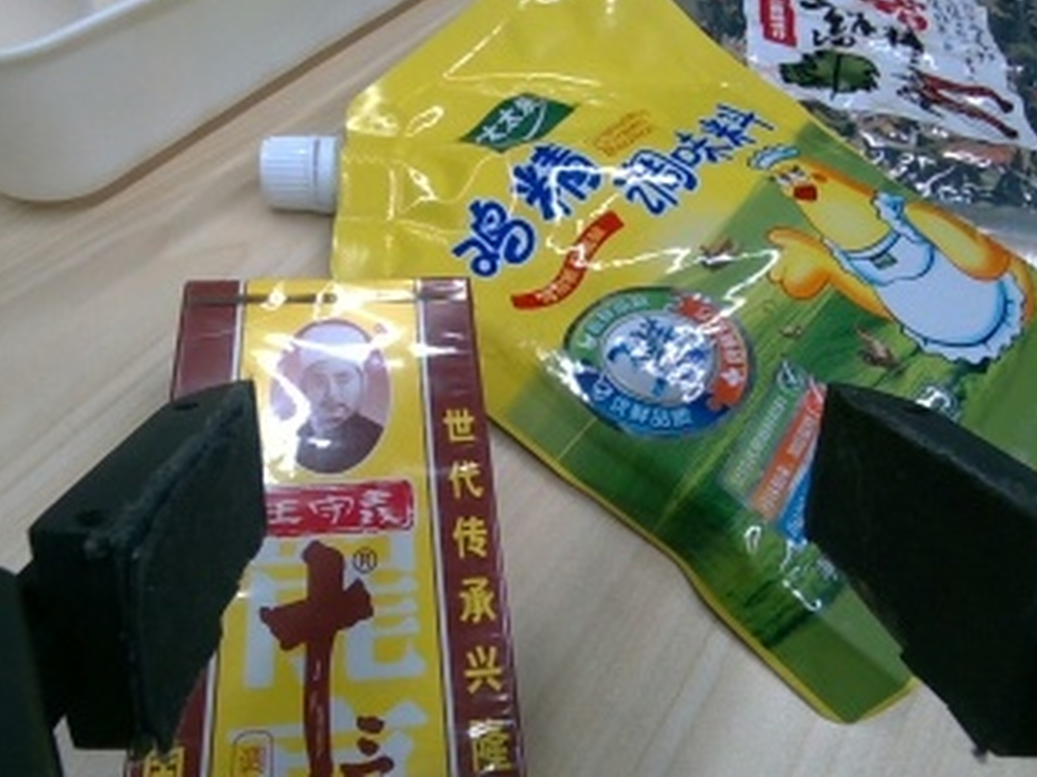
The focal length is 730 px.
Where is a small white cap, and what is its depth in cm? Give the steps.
Position in the image: (298, 161)
Opposite edges: (261, 175), (338, 175)
Apparent span = 338 - 261 = 77 px
Physical span ≈ 2.1 cm
Distance from the camera = focal length * physical span / apparent span = 730 * 2.1 / 77 = 19.9 cm
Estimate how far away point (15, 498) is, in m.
0.153
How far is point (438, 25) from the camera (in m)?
0.270
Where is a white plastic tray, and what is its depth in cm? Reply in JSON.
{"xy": [48, 75], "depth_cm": 16.9}
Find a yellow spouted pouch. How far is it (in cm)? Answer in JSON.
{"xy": [705, 268], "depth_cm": 17.8}
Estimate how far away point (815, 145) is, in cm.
20.8
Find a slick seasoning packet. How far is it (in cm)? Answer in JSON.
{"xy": [358, 681], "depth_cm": 11.4}
